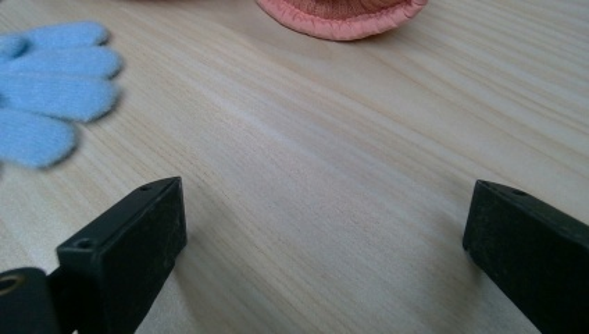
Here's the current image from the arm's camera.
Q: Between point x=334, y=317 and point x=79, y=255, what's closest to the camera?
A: point x=79, y=255
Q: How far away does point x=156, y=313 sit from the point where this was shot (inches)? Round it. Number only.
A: 3
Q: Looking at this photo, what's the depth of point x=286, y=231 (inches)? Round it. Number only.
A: 4
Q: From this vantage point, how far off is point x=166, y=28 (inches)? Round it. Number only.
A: 6
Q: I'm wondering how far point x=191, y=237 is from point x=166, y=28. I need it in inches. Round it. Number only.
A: 4
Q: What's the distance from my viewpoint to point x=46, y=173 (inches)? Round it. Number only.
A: 4
